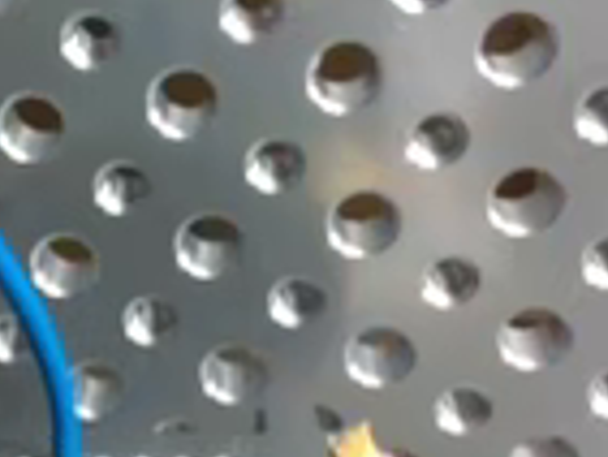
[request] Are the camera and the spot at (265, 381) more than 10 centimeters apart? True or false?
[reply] true
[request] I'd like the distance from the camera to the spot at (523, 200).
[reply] 18.0 centimeters
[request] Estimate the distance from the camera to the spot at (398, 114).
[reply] 16.7 centimeters
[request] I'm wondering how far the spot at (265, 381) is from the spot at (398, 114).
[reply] 4.3 centimeters
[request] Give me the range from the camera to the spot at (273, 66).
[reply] 16.4 centimeters
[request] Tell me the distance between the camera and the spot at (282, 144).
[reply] 17.3 centimeters
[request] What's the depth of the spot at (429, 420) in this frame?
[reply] 18.6 centimeters
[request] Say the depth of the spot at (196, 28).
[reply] 16.2 centimeters
